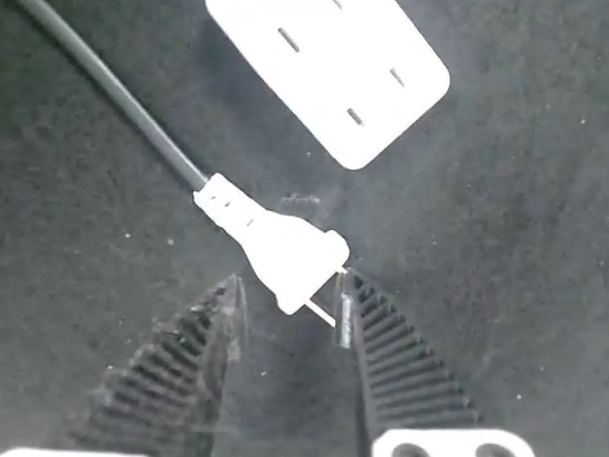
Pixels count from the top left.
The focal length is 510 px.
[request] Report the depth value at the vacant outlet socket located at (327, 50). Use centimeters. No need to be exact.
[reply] 11 centimeters
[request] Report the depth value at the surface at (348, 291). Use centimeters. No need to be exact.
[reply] 12 centimeters
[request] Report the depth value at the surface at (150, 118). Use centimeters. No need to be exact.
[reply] 12 centimeters
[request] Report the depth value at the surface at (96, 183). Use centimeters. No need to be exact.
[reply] 12 centimeters
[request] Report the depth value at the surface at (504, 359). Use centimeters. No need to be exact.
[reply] 16 centimeters
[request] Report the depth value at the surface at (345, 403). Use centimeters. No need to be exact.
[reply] 16 centimeters
